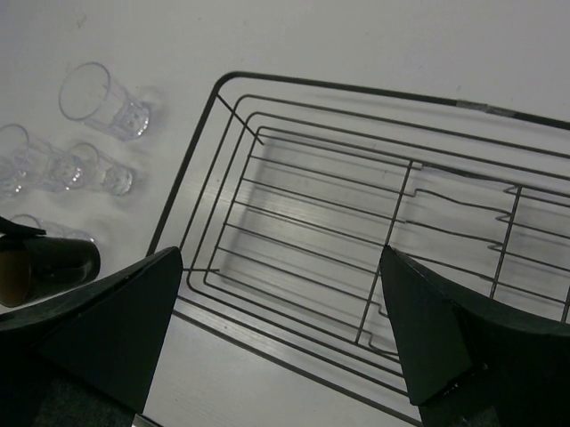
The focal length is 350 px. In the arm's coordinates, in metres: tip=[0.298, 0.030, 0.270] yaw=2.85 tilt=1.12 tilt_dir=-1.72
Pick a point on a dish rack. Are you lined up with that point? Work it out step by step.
Dish rack: pixel (305, 175)
Going straight down, the gripper lands at: (353, 278)
Error right in the image: about -0.056 m
Error up in the image: about 0.126 m
Image right, in the arm's axes = (cos(yaw), sin(yaw)) = (cos(2.85), sin(2.85)) = (-0.958, 0.287)
Image up, in the arm's axes = (-sin(yaw), cos(yaw)) = (-0.287, -0.958)
Move = error right * image right + error up * image up = -0.056 * (-0.958, 0.287) + 0.126 * (-0.287, -0.958) = (0.017, -0.137) m
Goal = tip + move = (0.298, 0.030) + (0.017, -0.137) = (0.315, -0.107) m
Length of the move = sqrt(0.017^2 + (-0.137)^2) = 0.138 m
Lined up (within 0.02 m)? 0.138 >= 0.02, so no
